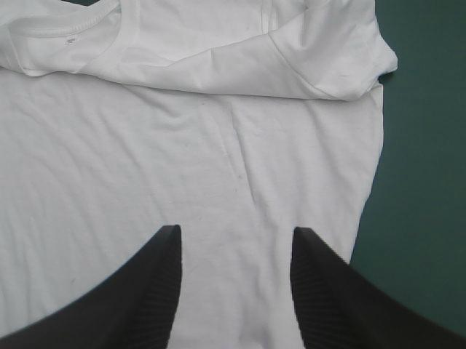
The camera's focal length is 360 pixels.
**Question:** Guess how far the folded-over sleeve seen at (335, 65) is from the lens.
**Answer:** The depth at the folded-over sleeve seen at (335, 65) is 37.5 cm.

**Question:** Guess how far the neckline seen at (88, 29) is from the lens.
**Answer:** The depth at the neckline seen at (88, 29) is 46.3 cm.

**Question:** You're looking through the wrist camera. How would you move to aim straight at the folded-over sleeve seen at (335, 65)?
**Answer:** To face the folded-over sleeve seen at (335, 65) head-on, the hand should translate 10.5 cm right and 3.0 cm up.

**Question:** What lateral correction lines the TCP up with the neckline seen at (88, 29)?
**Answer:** Laterally, the neckline seen at (88, 29) lies away from the gripper tips by 18.6 cm left.

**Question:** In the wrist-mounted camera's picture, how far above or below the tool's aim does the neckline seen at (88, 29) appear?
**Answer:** In the gripper frame, the vertical correction needed to align with the neckline seen at (88, 29) is 6.3 cm up.

